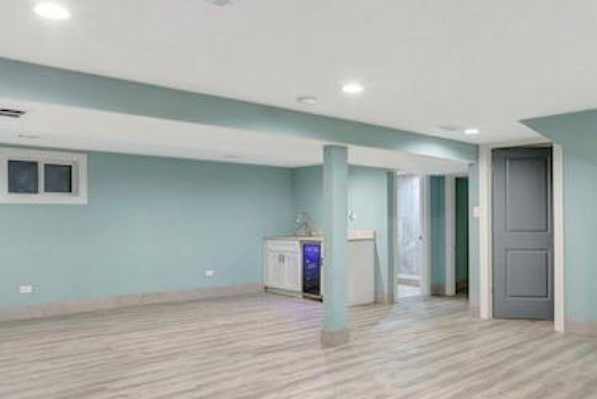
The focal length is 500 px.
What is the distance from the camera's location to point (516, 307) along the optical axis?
662cm

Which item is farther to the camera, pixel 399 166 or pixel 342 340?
pixel 399 166

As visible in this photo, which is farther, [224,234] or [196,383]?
[224,234]

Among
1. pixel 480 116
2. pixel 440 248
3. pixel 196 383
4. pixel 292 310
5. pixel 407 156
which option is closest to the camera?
pixel 196 383

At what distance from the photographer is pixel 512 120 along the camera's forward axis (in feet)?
16.8

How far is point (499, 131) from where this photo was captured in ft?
18.9

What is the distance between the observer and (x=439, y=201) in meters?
9.13

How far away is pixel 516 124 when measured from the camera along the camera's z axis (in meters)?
5.36

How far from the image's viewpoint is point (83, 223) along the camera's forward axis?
24.9 ft

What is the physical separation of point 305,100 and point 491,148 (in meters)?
3.58

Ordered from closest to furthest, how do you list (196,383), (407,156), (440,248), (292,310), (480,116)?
1. (196,383)
2. (480,116)
3. (407,156)
4. (292,310)
5. (440,248)

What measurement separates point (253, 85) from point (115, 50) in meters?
1.09

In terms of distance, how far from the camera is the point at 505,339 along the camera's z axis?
5574mm

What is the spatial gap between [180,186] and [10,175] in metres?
2.53

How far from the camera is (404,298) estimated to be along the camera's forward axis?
28.3 feet

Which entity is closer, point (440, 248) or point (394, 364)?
point (394, 364)

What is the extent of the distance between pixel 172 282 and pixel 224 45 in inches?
240

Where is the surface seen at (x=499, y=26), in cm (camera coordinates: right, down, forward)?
(107, -92, 267)

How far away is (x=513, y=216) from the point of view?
6636 mm

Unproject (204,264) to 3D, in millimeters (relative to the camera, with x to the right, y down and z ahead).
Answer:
(-1646, 1147, 8741)

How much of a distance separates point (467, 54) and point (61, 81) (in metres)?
2.69

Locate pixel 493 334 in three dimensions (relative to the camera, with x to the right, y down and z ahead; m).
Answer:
(2.30, 1.60, 5.82)

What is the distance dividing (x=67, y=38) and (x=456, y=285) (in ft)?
26.1
